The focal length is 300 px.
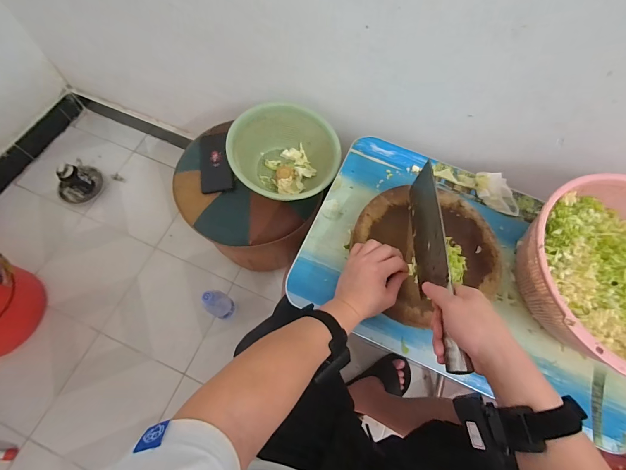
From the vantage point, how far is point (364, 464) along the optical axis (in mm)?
383

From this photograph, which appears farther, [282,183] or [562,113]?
[282,183]

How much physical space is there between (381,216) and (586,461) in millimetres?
371

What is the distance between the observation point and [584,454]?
0.257m

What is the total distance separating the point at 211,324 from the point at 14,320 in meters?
0.498

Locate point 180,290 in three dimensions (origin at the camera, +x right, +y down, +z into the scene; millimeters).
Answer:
(-429, 181, 986)

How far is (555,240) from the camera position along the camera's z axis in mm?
460

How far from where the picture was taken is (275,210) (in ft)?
2.235

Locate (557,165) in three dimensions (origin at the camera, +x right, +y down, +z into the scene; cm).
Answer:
(44.8, -12.7, 55.5)

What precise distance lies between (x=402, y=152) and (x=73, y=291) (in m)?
1.068

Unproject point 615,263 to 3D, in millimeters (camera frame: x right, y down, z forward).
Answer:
(424, 40, 424)

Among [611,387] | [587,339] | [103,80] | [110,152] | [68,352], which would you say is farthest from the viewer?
[110,152]

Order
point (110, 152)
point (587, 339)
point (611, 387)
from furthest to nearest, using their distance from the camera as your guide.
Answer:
point (110, 152), point (611, 387), point (587, 339)

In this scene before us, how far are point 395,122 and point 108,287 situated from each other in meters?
1.003

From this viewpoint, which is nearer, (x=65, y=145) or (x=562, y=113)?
(x=562, y=113)

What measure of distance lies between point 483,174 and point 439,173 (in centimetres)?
8.2

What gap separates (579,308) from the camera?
0.434m

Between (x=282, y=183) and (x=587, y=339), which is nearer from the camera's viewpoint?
(x=587, y=339)

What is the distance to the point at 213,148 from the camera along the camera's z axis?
72.6cm

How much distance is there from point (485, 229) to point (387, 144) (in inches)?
10.07

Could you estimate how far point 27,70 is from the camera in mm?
1020

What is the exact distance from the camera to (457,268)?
49.0cm

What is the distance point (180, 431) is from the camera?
0.777 ft
